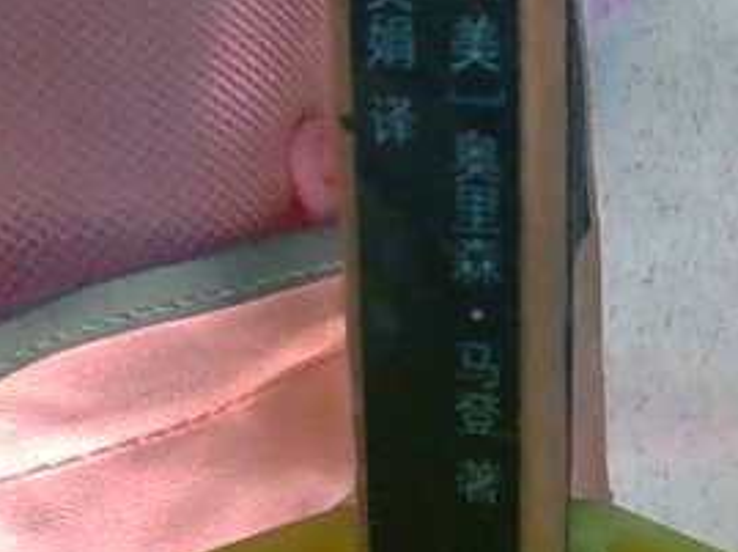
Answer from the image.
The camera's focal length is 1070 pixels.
Between the spot at column 728, row 50 and the spot at column 226, row 470, the more distant from the lens is the spot at column 728, row 50.
Between the spot at column 45, row 314 and the spot at column 300, row 361, the more distant from the lens is the spot at column 300, row 361.
In this image, the depth of the spot at column 240, row 15 is roughly eighteen centimetres.
